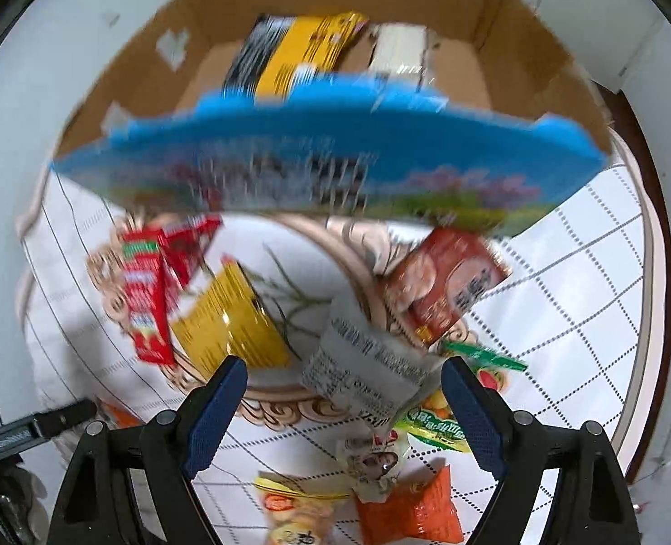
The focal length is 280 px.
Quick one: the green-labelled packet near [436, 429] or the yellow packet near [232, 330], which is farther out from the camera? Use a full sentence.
Between the yellow packet near [232, 330] and the green-labelled packet near [436, 429], the object deeper in the scene is the yellow packet.

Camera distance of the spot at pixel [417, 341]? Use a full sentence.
The distance between the lens and the spot at pixel [417, 341] is 18.2 cm.

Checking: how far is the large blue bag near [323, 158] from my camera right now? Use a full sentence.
From the lens, the large blue bag near [323, 158] is about 11.4 cm away.

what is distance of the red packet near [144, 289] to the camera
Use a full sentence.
The red packet near [144, 289] lies at roughly 22.2 cm from the camera.

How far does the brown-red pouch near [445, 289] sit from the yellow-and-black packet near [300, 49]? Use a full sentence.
The 3D distance between the yellow-and-black packet near [300, 49] and the brown-red pouch near [445, 289] comes to 23.2 cm.

